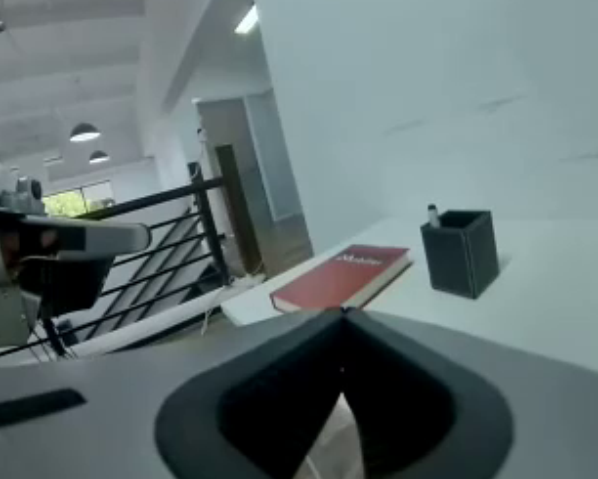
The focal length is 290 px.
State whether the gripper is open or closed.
The gripper looks closed, with its fingertips meeting.
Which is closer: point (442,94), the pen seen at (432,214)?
The pen seen at (432,214)
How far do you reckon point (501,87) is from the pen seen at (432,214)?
0.383 meters
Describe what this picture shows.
A gripper is in front of a white table holding a red book and a dark pen holder, with a black railing and hanging lamps in the background.
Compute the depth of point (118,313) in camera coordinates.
3.124 meters
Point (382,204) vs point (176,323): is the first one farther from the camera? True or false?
False
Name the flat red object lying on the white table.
A hardcover book
